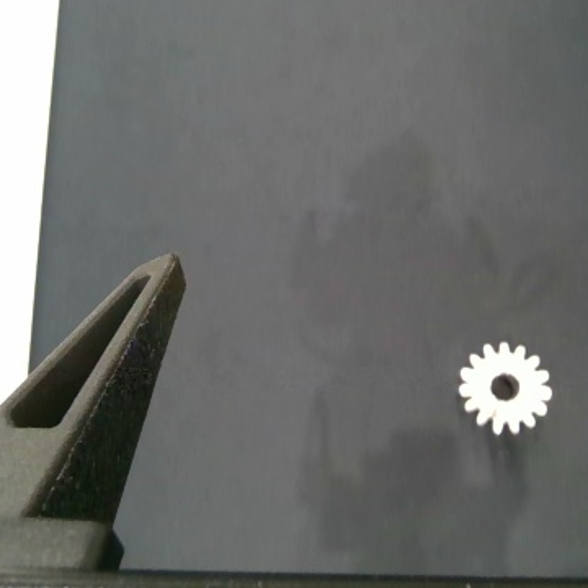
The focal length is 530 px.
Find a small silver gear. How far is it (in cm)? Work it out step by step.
Pixel: (503, 389)
Endpoints: (462, 396), (545, 381)
Size in pixels = sqrt((545 - 462)^2 + (396 - 381)^2) = 84 px
True size: about 4.7 cm
Distance = focal length * true size / size in pixels = 530 * 4.7 / 84 = 29.7 cm
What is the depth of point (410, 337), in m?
0.344
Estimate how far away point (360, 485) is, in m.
0.327
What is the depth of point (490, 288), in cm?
34.6
